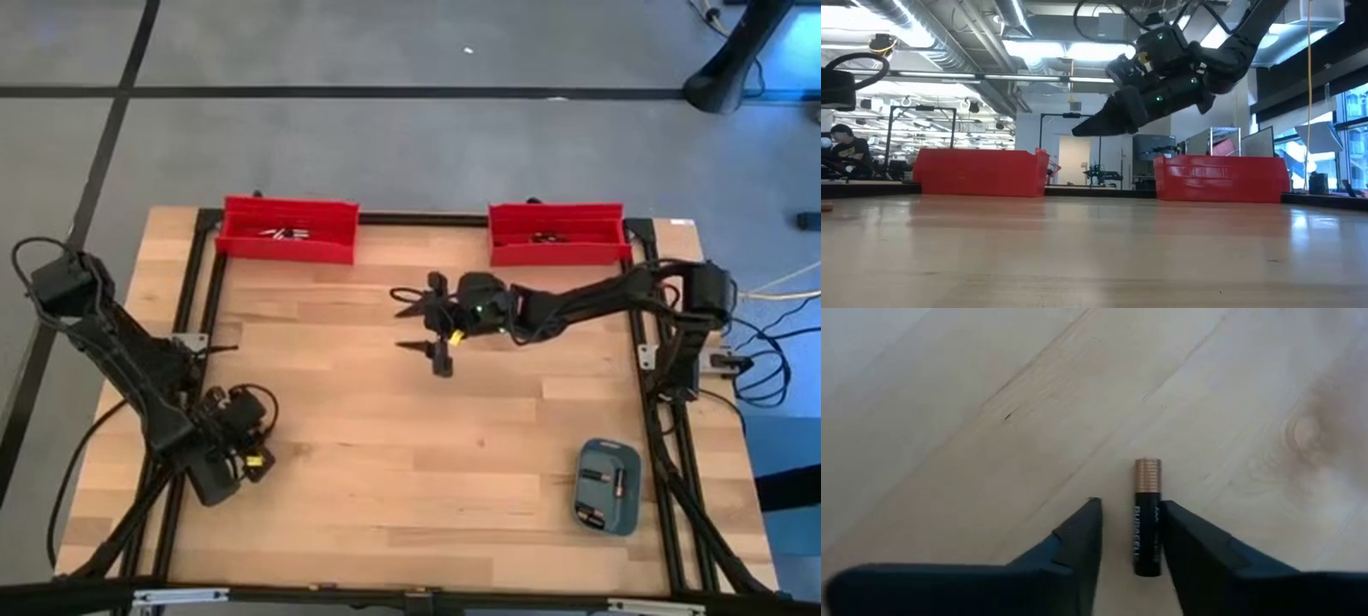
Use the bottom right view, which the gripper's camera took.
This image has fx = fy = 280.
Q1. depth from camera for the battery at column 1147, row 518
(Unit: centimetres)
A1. Around 9.4 cm.

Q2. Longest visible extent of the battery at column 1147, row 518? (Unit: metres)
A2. I'd guess 0.039 m.

